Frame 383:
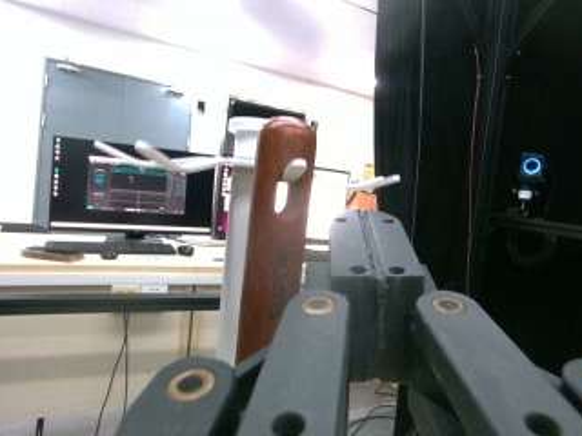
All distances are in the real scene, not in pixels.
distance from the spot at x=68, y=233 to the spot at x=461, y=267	1.5 m.
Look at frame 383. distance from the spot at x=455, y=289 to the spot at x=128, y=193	1.3 m.
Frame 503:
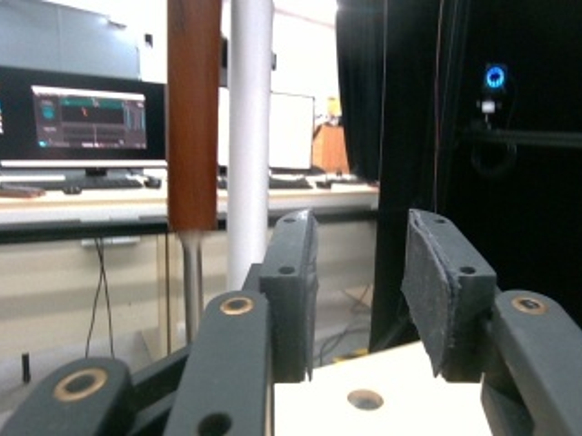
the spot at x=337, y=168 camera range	2.3 m.
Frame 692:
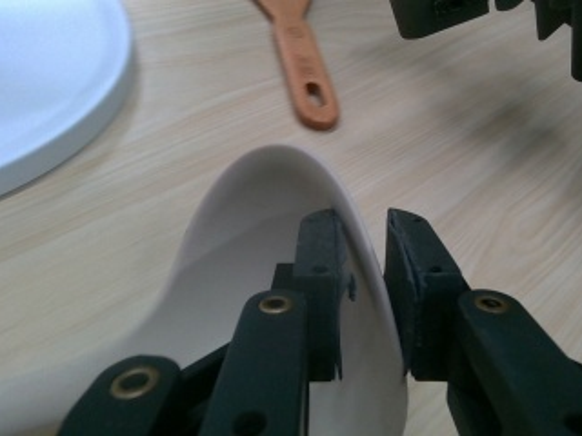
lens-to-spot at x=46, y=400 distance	0.1 m.
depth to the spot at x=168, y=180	0.2 m.
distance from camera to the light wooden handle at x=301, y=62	0.2 m.
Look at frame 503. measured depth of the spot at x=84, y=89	1.5 m.
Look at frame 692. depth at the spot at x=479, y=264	0.2 m.
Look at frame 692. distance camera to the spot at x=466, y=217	0.2 m.
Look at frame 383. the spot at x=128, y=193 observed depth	1.6 m.
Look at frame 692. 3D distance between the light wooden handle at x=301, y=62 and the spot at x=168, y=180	0.1 m.
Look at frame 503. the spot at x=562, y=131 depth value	1.1 m.
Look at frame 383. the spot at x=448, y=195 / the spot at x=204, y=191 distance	1.0 m.
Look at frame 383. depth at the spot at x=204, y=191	1.7 m.
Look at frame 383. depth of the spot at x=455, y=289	1.3 m.
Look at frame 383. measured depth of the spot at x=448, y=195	1.3 m.
